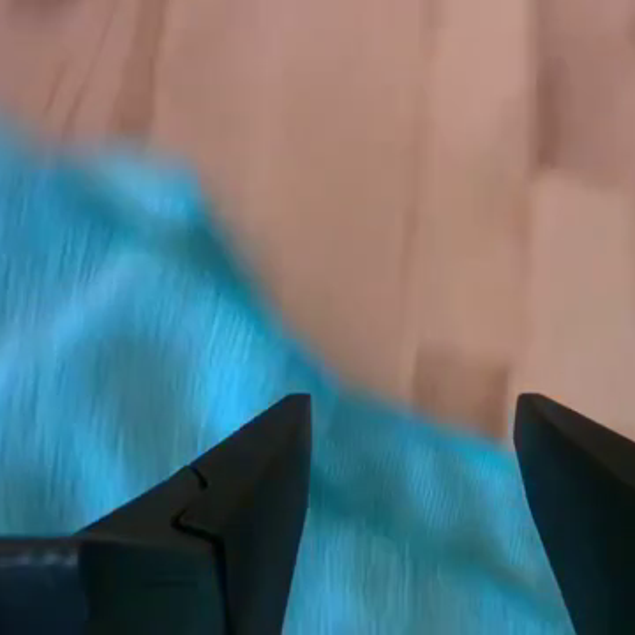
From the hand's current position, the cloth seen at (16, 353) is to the left.
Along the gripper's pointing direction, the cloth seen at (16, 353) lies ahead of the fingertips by 2.3cm.
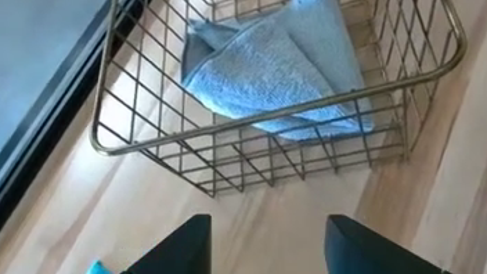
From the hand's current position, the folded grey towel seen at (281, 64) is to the right.
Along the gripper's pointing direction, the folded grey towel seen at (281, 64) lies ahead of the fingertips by 25.2cm.
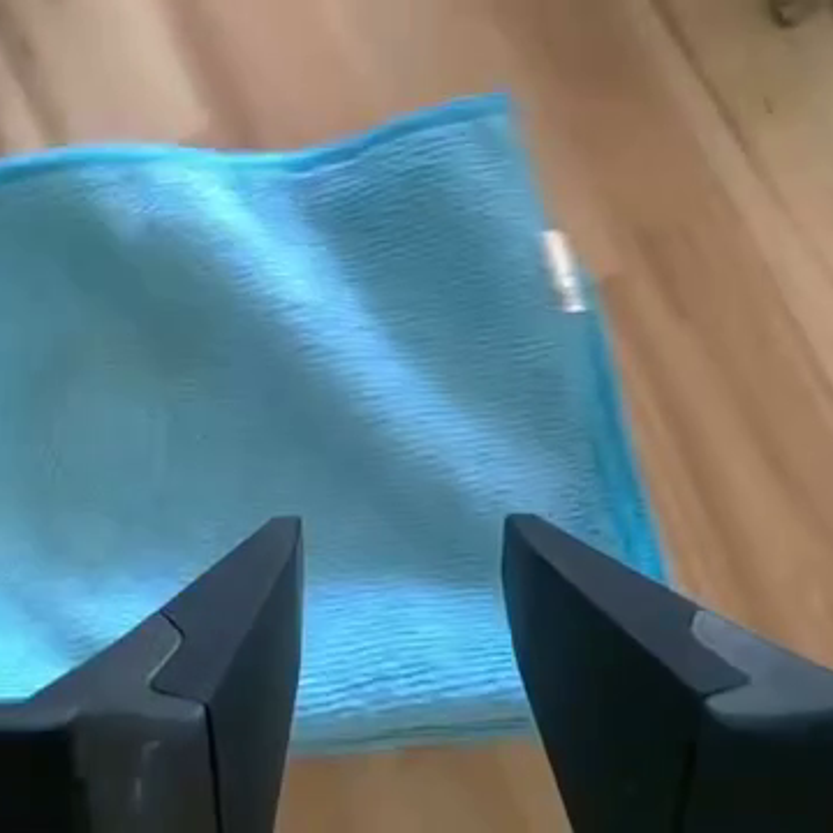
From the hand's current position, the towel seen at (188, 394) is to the left.
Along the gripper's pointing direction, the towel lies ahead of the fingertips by 9.4cm.
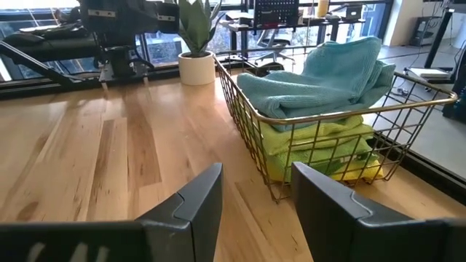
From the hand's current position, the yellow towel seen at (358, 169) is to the right.
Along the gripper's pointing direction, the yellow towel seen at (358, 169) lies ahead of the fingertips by 15.2cm.
